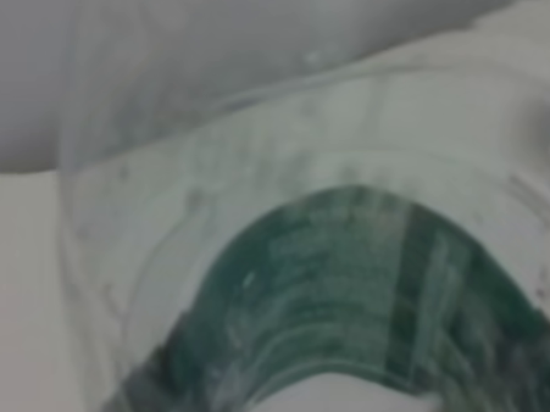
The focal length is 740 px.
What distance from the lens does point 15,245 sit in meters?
0.289

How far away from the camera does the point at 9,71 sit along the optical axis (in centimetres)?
36.5

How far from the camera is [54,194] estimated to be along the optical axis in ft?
1.016

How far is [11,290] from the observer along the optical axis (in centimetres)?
27.1

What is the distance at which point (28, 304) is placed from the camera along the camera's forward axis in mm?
266

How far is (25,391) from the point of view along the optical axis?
0.238 metres

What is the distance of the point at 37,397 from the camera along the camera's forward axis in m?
0.236

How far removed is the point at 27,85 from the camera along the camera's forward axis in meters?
0.371
